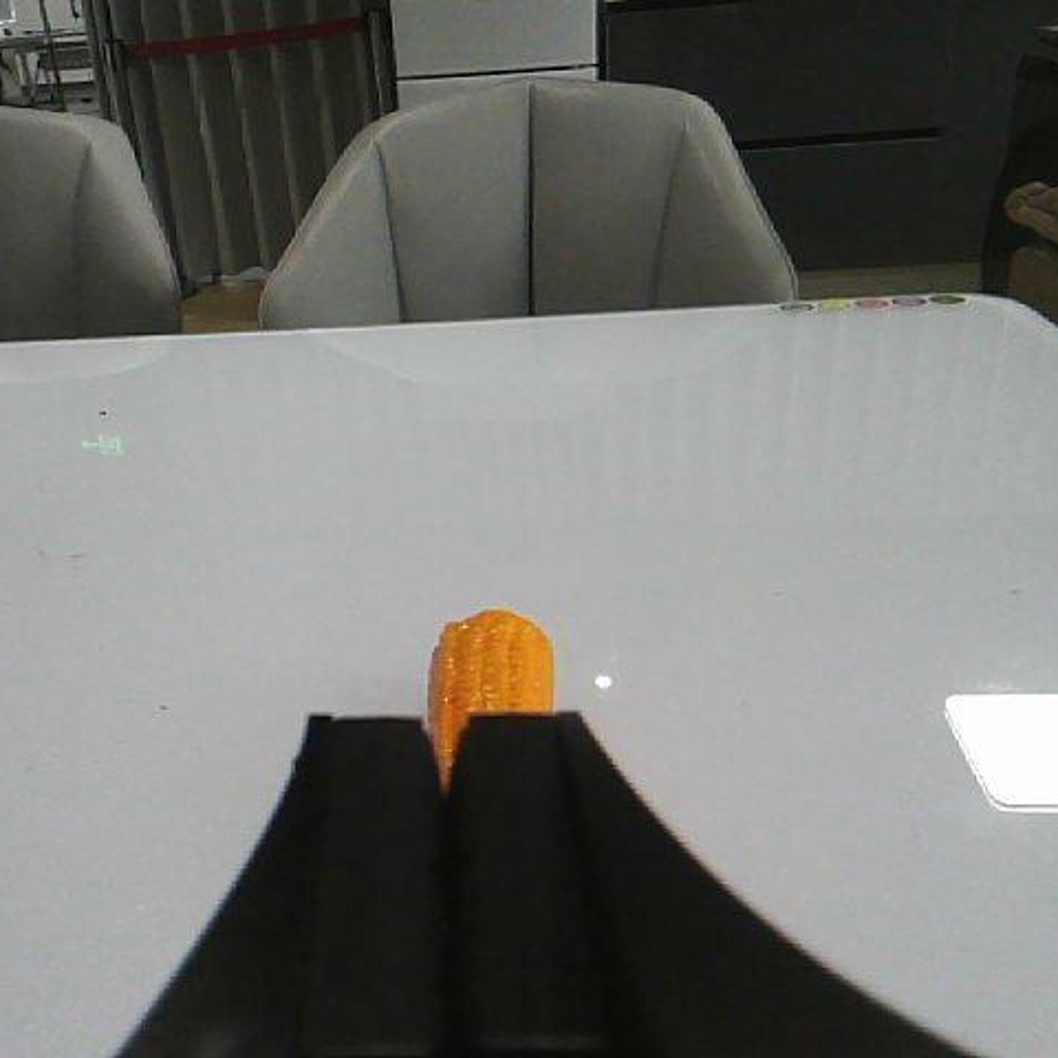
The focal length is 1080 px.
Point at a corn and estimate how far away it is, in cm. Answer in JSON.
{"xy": [494, 668], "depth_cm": 37.9}
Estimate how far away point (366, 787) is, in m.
0.101
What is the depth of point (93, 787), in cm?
40.6
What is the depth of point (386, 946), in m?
0.081
